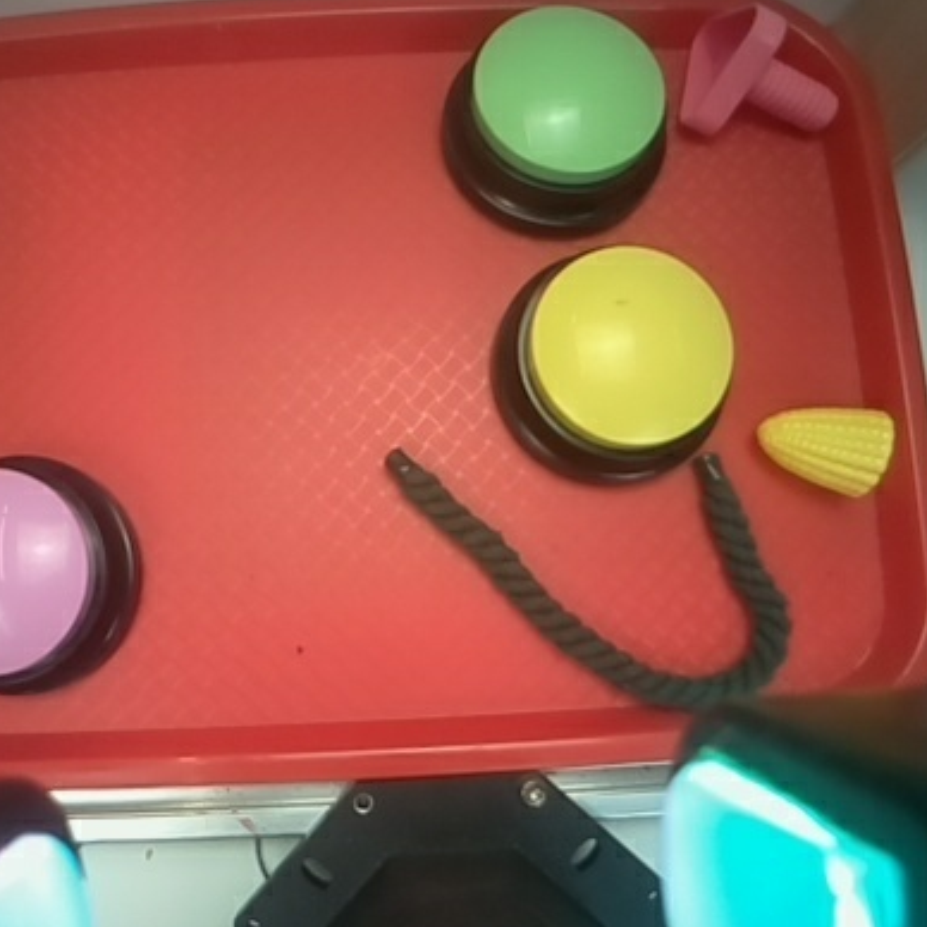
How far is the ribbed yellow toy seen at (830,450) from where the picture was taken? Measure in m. Roughly 0.281 metres
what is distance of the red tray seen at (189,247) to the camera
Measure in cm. Roughly 30.7 centimetres
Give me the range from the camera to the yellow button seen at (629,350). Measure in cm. Roughly 26.9 centimetres
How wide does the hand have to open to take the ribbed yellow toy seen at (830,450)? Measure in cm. Roughly 3.0 centimetres
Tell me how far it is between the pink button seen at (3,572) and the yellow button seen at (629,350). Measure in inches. Roughly 8.7 inches
